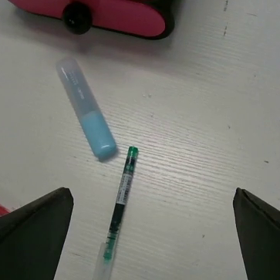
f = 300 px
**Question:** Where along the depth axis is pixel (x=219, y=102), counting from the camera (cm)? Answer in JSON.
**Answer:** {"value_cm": 32.0}

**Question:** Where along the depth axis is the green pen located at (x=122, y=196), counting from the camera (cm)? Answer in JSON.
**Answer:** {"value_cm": 29.6}

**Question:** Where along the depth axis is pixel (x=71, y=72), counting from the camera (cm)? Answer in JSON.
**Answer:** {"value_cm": 33.9}

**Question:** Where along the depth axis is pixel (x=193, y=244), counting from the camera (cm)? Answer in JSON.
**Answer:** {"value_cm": 28.1}

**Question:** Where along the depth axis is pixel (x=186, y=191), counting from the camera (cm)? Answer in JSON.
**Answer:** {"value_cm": 29.6}

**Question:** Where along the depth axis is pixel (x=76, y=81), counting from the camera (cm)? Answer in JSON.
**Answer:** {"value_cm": 33.3}

